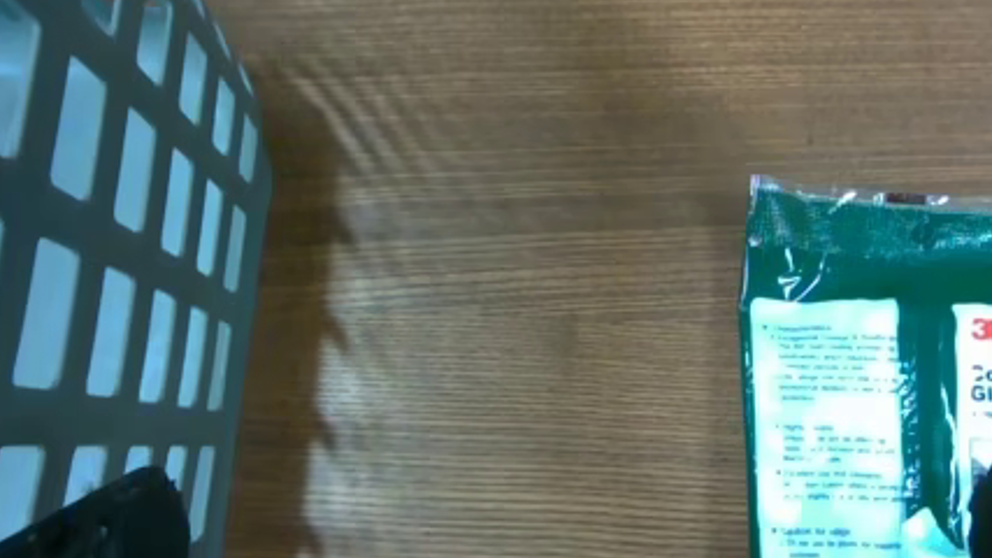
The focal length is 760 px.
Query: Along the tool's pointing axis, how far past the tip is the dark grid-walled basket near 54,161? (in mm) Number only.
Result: 65
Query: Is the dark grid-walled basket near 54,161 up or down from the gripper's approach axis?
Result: up
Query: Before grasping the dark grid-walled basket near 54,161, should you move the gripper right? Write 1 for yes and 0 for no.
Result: 0
